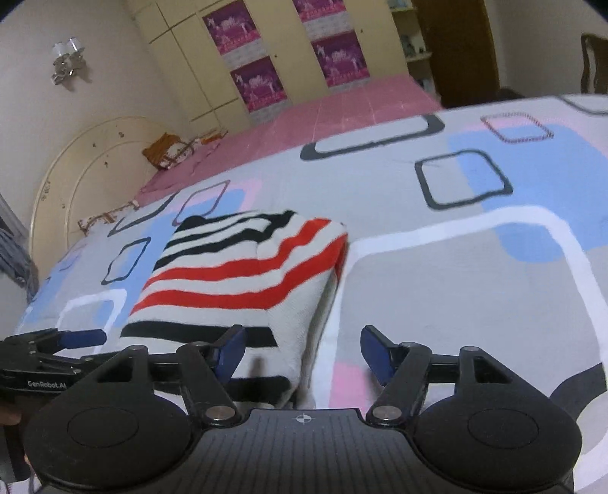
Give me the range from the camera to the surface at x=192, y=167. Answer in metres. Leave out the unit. 1.71
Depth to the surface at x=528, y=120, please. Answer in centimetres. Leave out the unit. 32
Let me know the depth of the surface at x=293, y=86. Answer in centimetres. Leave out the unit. 209
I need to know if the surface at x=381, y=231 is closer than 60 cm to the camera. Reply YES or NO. YES.
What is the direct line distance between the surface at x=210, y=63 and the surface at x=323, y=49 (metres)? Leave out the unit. 0.98
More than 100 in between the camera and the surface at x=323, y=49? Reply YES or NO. NO.
